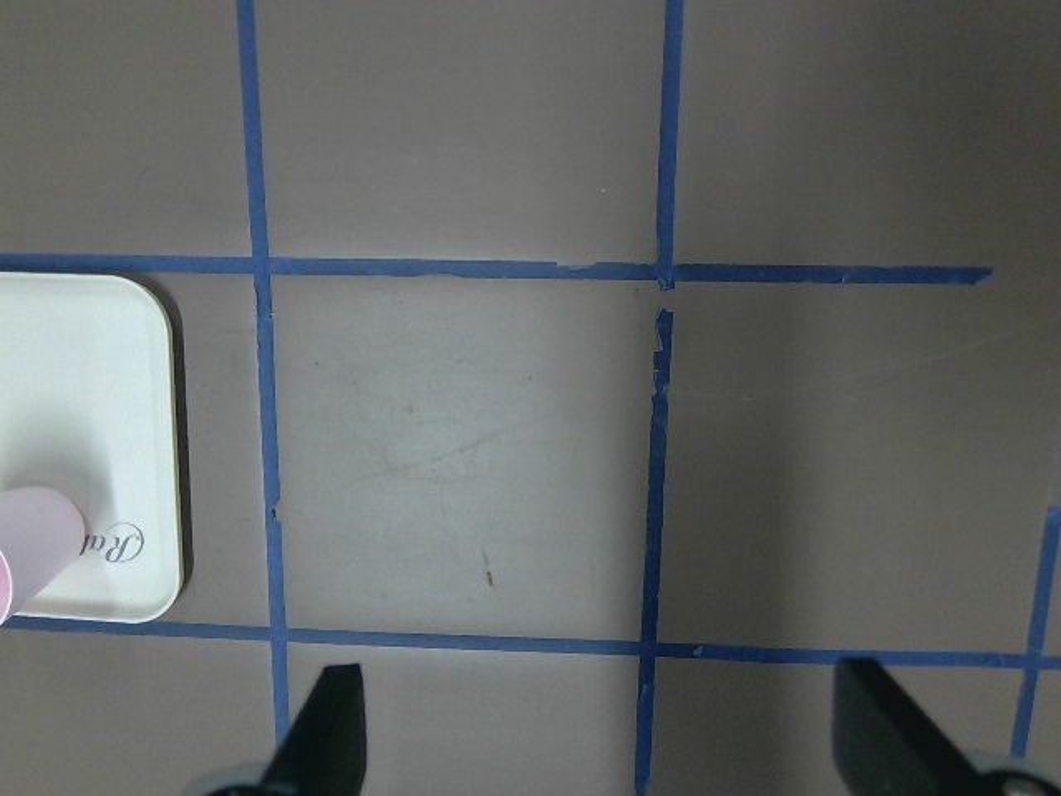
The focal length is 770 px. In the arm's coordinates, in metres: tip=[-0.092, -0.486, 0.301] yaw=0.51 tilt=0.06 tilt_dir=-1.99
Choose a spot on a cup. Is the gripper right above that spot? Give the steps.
Cup: at (42, 526)
Spot straight below the gripper: (582, 420)
Gap right in the picture ≈ -0.319 m
Gap up in the picture ≈ -0.053 m
Picture right, in the arm's axes = (cos(yaw), sin(yaw)) = (cos(0.51), sin(0.51)) = (0.873, 0.488)
Picture up, in the arm's axes = (-sin(yaw), cos(yaw)) = (-0.488, 0.873)
Move = gap right * picture right + gap up * picture up = -0.319 * (0.873, 0.488) + (-0.053) * (-0.488, 0.873) = (-0.253, -0.202) m
Target = tip + move = (-0.092, -0.486) + (-0.253, -0.202) = (-0.345, -0.688) m
Length of the move = sqrt((-0.253)^2 + (-0.202)^2) = 0.324 m
Lined up (within 0.02 m)? 0.324 >= 0.02, so no
